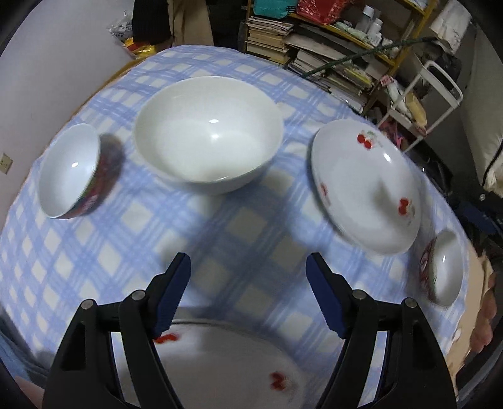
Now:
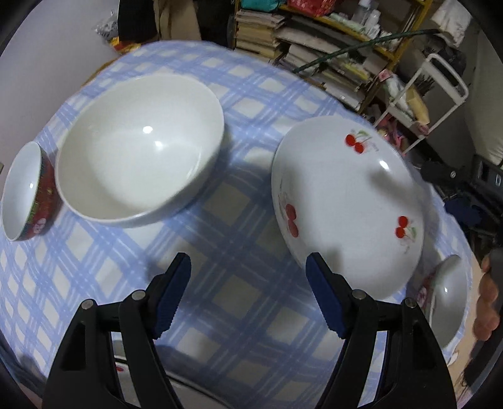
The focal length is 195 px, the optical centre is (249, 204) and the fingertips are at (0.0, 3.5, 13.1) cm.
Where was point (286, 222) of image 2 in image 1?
[323, 195]
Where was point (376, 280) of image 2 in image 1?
[385, 246]
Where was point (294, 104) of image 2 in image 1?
[317, 109]
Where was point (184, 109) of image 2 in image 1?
[243, 108]
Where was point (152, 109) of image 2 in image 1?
[213, 105]
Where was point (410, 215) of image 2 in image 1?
[410, 198]
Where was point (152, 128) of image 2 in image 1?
[218, 121]
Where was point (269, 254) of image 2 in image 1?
[311, 219]
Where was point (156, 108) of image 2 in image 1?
[218, 105]
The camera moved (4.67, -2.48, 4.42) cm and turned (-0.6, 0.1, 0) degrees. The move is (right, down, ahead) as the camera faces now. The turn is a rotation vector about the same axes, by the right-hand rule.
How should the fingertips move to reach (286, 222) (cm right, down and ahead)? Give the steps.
In image 1: (323, 195)
Lens distortion: too large to triangulate
Depth ≈ 14.3 cm
Right of the camera = (x - centre x) · depth / focal length = (286 - 249) · 14.3 / 195 = 2.7 cm
Down from the camera = (y - centre y) · depth / focal length = (222 - 204) · 14.3 / 195 = 1.3 cm
Offset = (right, down, depth) - fingertips = (2.7, 1.3, 14.3) - (0.0, 3.5, 13.1) = (2.7, -2.2, 1.2) cm
Between the fingers? no
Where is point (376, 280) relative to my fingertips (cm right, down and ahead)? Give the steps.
In image 1: (385, 246)
Lens distortion: too large to triangulate
Depth ≈ 14.6 cm
Right of the camera ≈ 12.2 cm
Down from the camera ≈ 7.2 cm
Offset = (right, down, depth) - fingertips = (12.2, 7.2, 14.6) - (0.0, 3.5, 13.1) = (12.2, 3.7, 1.5) cm
Between the fingers? no
